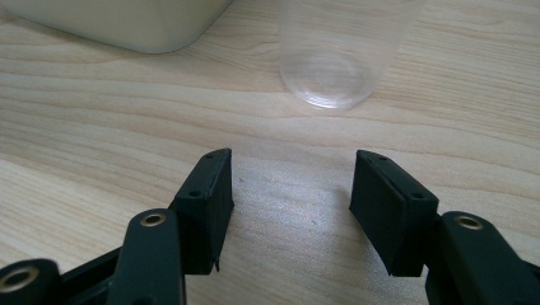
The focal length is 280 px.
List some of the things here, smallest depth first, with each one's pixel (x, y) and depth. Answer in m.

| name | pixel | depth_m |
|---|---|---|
| clear plastic cup | [334, 54] | 0.110 |
| beige plastic container | [140, 26] | 0.138 |

